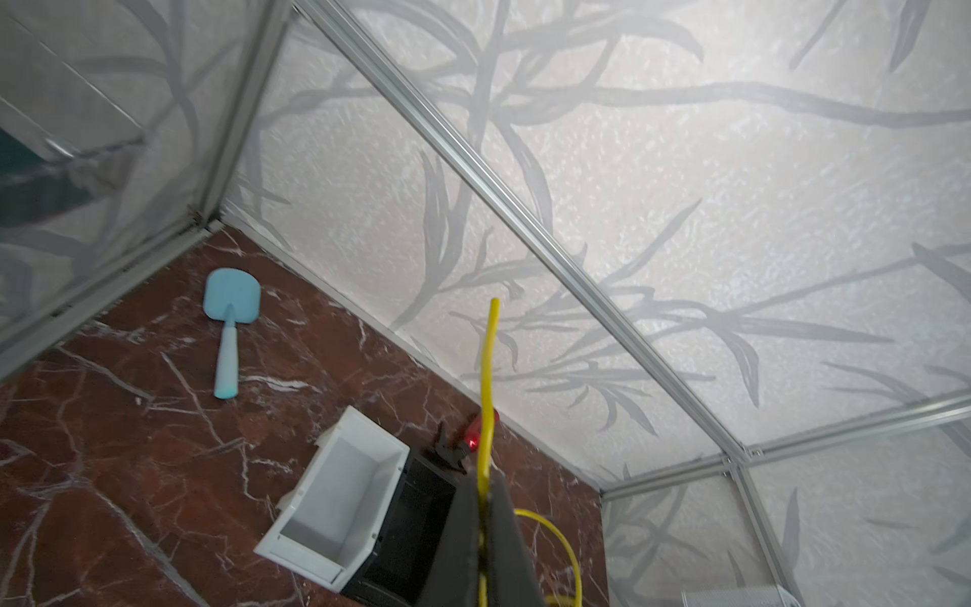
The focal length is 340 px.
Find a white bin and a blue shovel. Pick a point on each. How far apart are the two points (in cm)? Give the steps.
White bin: pixel (321, 536), depth ≈ 48.2 cm
Blue shovel: pixel (230, 302), depth ≈ 53.3 cm
Difference across the image ≈ 35.2 cm
Depth difference = 53.3 - 48.2 = 5.1 cm
Total distance = √(difference across the image² + depth difference²) = √(35.2² + 5.1²) = 35.6 cm
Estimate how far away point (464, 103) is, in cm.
47.1
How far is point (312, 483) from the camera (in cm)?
50.4
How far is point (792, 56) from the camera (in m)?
0.39
